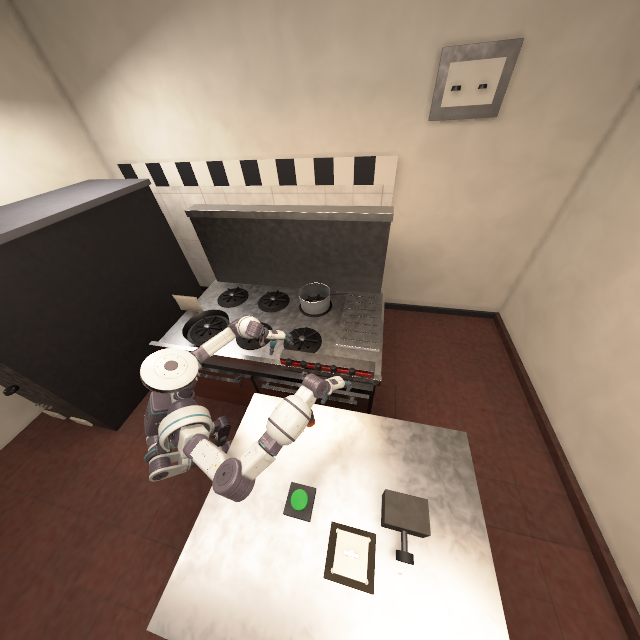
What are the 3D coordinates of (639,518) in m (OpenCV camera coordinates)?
(1.830, 1.137, 1.347)

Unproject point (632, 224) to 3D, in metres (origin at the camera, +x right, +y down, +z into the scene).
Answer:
(2.070, -0.632, 1.557)

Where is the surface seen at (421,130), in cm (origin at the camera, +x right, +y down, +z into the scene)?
(87.0, -162.5, 201.7)

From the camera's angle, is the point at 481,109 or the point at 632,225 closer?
the point at 632,225

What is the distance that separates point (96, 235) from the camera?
6.465ft

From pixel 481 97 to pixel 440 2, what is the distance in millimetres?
636

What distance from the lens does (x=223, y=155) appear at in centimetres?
249.5

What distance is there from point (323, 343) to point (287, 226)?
1.004 metres

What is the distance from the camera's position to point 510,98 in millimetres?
1782

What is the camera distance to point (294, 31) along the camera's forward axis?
1.789 metres

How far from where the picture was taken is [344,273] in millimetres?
2131

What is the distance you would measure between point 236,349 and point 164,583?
1.588 m

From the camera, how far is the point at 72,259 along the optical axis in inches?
72.11

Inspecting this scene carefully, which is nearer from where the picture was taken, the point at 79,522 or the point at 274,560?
the point at 274,560

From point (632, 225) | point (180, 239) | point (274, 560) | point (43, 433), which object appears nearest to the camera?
point (274, 560)

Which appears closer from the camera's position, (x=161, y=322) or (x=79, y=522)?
(x=79, y=522)

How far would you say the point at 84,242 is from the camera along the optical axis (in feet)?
6.217

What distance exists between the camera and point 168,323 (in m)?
2.778

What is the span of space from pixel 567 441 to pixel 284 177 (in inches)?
135.63

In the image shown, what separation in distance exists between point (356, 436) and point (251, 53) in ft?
9.843

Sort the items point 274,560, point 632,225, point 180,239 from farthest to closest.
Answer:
1. point 180,239
2. point 632,225
3. point 274,560

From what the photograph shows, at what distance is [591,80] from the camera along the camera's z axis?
64.71 inches

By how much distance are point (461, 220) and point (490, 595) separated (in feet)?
8.866
